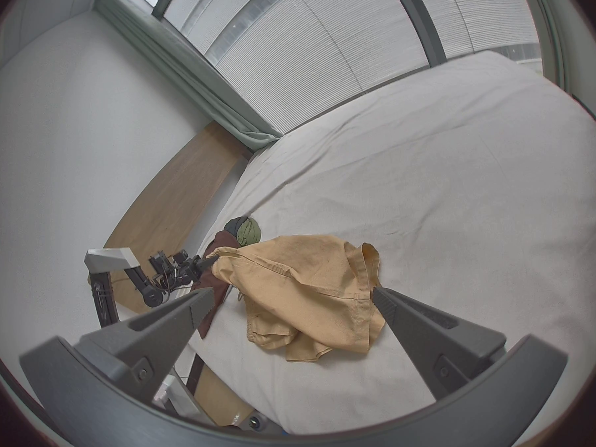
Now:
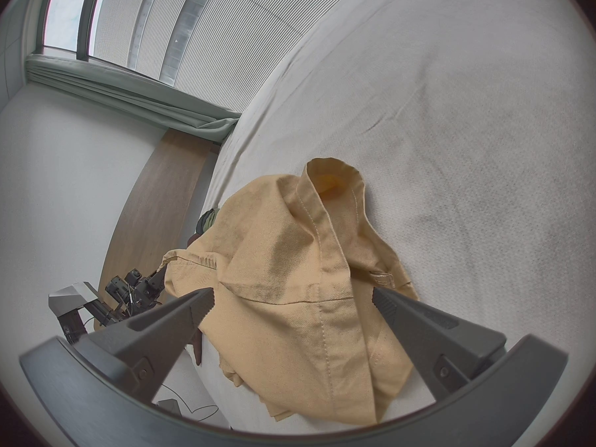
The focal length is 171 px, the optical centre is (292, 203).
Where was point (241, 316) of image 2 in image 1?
[310, 303]
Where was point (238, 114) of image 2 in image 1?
[279, 135]
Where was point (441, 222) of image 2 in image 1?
[402, 284]
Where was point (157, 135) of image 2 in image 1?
[201, 122]
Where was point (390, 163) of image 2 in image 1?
[392, 255]
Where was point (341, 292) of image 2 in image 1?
[366, 297]
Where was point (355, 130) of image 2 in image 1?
[382, 230]
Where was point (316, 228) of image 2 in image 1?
[358, 273]
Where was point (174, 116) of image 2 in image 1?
[224, 113]
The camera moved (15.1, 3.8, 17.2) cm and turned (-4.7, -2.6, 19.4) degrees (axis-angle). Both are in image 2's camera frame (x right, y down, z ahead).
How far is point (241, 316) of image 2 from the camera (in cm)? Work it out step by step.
Same point in image 1: (310, 303)
Lens distortion: too large to triangulate
Depth ≈ 13.4 cm
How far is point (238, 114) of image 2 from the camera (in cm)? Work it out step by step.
Same point in image 1: (279, 135)
Lens distortion: too large to triangulate
Depth ≈ 115.5 cm
